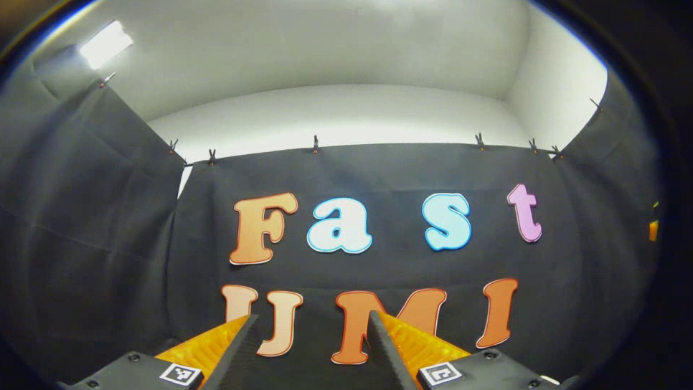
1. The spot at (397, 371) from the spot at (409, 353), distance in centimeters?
The 3D distance between the spot at (397, 371) and the spot at (409, 353) comes to 1.9 cm.
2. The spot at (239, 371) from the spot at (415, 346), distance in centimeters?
The 3D distance between the spot at (239, 371) and the spot at (415, 346) comes to 8.7 cm.
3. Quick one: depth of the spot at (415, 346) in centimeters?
In this image, the depth of the spot at (415, 346) is roughly 8.4 cm.
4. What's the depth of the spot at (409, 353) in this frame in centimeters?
From the lens, the spot at (409, 353) is about 7.8 cm away.
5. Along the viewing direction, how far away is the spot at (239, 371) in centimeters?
Seen from the camera, the spot at (239, 371) lies at a depth of 6.6 cm.
